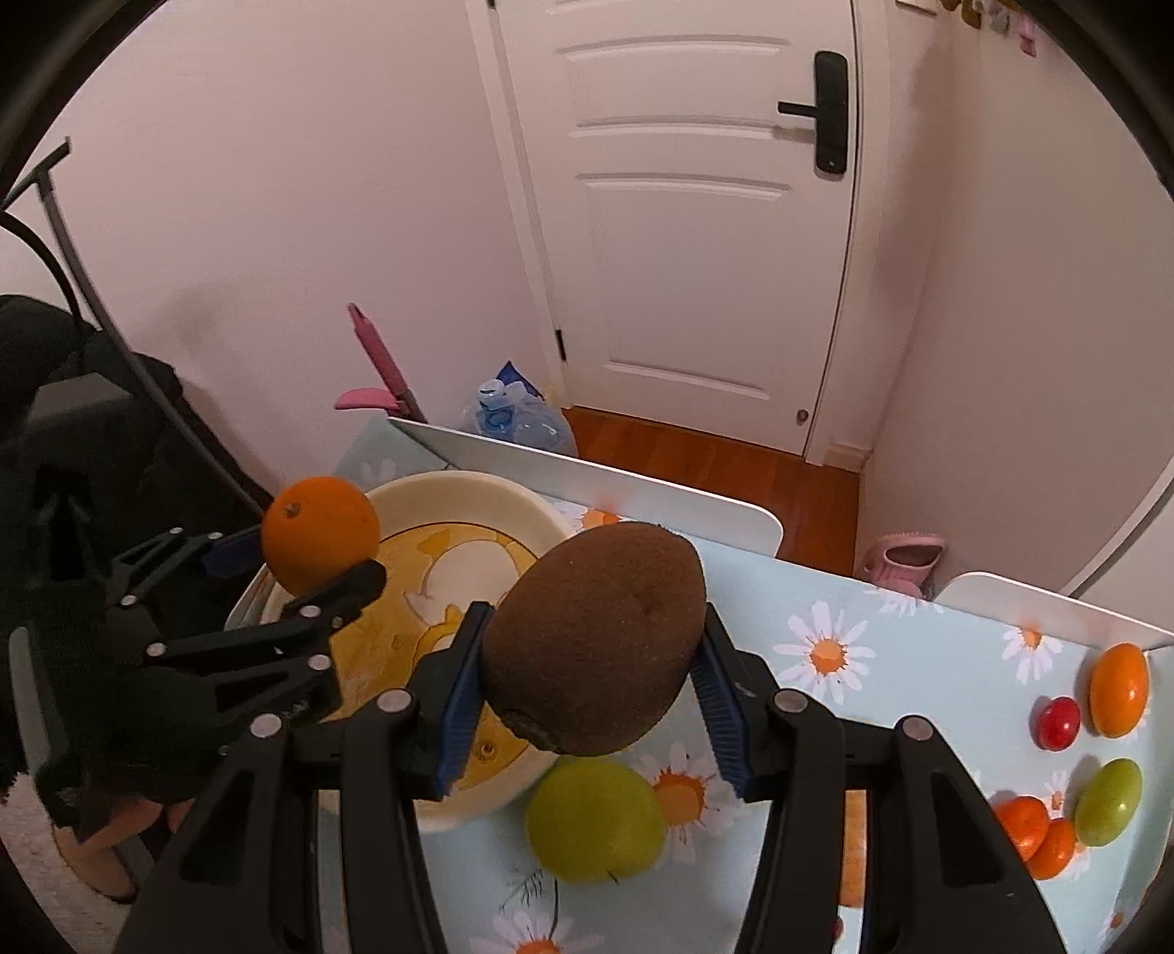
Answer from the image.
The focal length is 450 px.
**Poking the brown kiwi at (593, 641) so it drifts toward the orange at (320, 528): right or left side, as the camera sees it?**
right

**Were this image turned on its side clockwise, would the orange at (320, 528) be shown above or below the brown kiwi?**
above

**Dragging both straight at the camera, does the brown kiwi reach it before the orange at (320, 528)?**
yes

